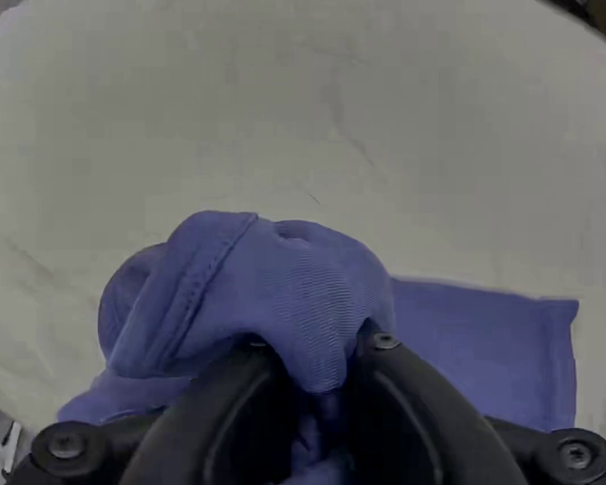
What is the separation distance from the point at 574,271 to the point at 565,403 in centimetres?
14.4

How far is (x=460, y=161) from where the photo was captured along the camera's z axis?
0.304 metres

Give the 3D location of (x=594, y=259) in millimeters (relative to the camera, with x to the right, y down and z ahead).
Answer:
(344, 40, 286)

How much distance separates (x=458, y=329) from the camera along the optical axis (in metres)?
0.242

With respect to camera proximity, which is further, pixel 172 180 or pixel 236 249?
pixel 172 180

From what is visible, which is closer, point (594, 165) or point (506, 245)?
point (506, 245)

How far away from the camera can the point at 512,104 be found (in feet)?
1.168

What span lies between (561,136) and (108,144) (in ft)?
1.861

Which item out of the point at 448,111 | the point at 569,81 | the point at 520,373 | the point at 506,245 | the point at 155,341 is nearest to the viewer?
the point at 155,341

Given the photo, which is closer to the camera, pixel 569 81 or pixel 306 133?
pixel 306 133

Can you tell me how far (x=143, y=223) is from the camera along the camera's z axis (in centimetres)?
24.3

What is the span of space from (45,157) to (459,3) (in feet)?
2.300

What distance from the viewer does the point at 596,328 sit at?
0.840ft

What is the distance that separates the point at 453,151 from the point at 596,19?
1.475 metres

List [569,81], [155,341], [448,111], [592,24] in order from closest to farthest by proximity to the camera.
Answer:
1. [155,341]
2. [448,111]
3. [569,81]
4. [592,24]

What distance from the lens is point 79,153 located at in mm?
253

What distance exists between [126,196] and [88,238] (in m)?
0.048

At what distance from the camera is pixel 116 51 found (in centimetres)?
30.0

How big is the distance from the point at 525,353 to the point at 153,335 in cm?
29.1

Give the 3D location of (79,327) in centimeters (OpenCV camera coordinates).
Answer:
(-16.9, 7.2, 20.9)

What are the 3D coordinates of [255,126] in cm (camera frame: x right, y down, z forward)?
(-4.6, -10.6, 28.7)

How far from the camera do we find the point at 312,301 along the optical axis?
92 mm

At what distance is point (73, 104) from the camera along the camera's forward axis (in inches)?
10.58
